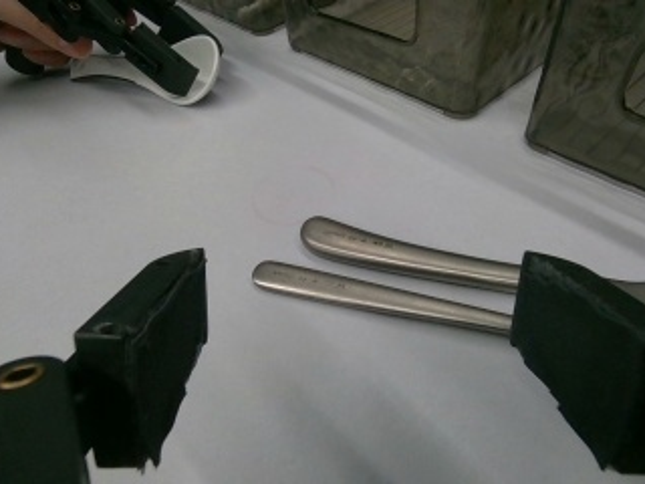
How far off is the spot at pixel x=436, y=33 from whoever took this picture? 20.9 centimeters
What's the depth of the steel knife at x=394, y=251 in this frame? 17.1 centimeters
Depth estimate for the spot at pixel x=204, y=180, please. 22.0 centimeters
